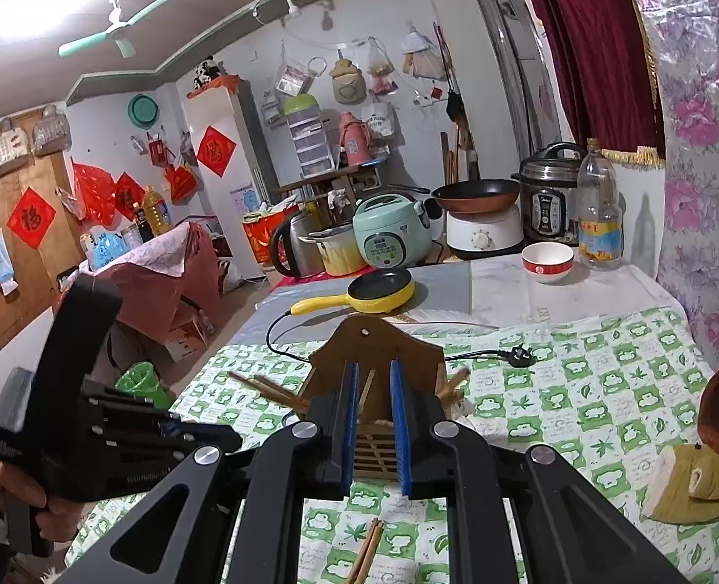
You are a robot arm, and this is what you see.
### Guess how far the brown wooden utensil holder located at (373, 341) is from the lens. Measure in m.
~0.302m.

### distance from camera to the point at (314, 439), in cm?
~7.8cm.

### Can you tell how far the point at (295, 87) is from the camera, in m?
~2.071m.

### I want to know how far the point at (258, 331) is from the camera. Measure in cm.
~76.4cm.

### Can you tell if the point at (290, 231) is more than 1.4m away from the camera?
No.

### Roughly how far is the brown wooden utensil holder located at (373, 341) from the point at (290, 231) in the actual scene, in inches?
~32.8in.

